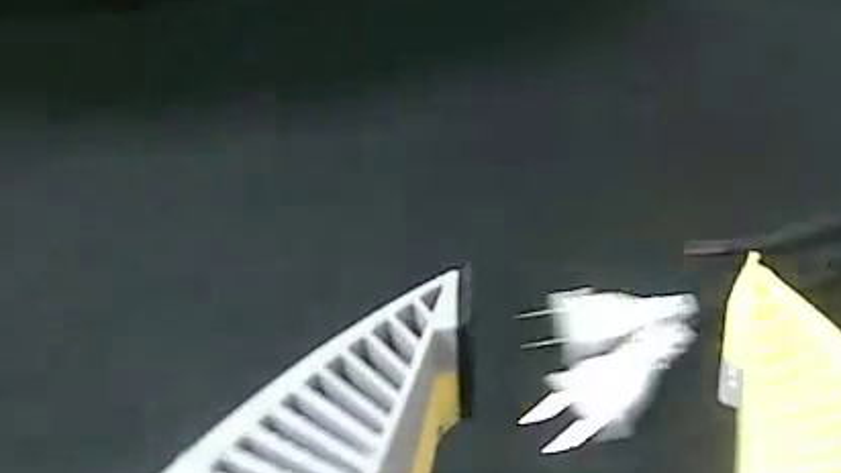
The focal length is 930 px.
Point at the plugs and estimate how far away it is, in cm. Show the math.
Pixel: (609, 355)
Endpoints: (604, 440), (613, 292)
Size in the image = √((613 - 604)² + (440 - 292)²) = 148 px
True size ≈ 4.9 cm
Depth = focal length · true size / size in the image = 930 · 4.9 / 148 = 30.8 cm
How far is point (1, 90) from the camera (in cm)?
44.0
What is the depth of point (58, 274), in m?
0.352
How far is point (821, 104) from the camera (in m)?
0.386
